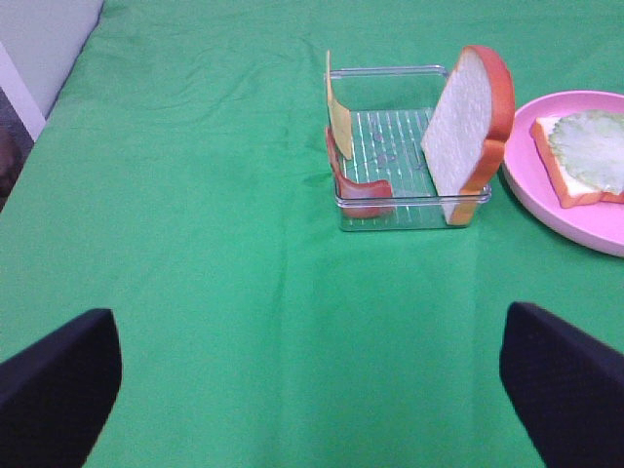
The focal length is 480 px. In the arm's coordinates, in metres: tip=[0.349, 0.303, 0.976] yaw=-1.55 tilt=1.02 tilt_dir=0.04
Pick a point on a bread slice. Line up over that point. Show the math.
Bread slice: pixel (466, 134)
Going straight down, the gripper lands: below the picture
Offset right in the picture ≈ 0.131 m
Offset up in the picture ≈ 0.251 m
Picture right, in the arm's axes = (cos(yaw), sin(yaw)) = (cos(-1.55), sin(-1.55)) = (0.021, -1.000)
Picture up, in the arm's axes = (-sin(yaw), cos(yaw)) = (1.000, 0.021)
Move = offset right · picture right + offset up · picture up = 0.131 · (0.021, -1.000) + 0.251 · (1.000, 0.021) = (0.254, -0.126) m
New position = tip + move = (0.349, 0.303) + (0.254, -0.126) = (0.603, 0.177) m
Distance to move = √(0.254² + (-0.126)²) = 0.284 m
Lined up before the move (within 0.02 m)? 0.284 ≥ 0.02, so no
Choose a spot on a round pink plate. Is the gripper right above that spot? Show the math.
Round pink plate: pixel (595, 226)
Going straight down, the gripper lands: below the picture
Offset right in the picture ≈ 0.258 m
Offset up in the picture ≈ 0.211 m
Picture right, in the arm's axes = (cos(yaw), sin(yaw)) = (cos(-1.55), sin(-1.55)) = (0.021, -1.000)
Picture up, in the arm's axes = (-sin(yaw), cos(yaw)) = (1.000, 0.021)
Move = offset right · picture right + offset up · picture up = 0.258 · (0.021, -1.000) + 0.211 · (1.000, 0.021) = (0.216, -0.254) m
New position = tip + move = (0.349, 0.303) + (0.216, -0.254) = (0.565, 0.049) m
Distance to move = √(0.216² + (-0.254)²) = 0.333 m
Lined up (within 0.02 m)? 0.333 ≥ 0.02, so no
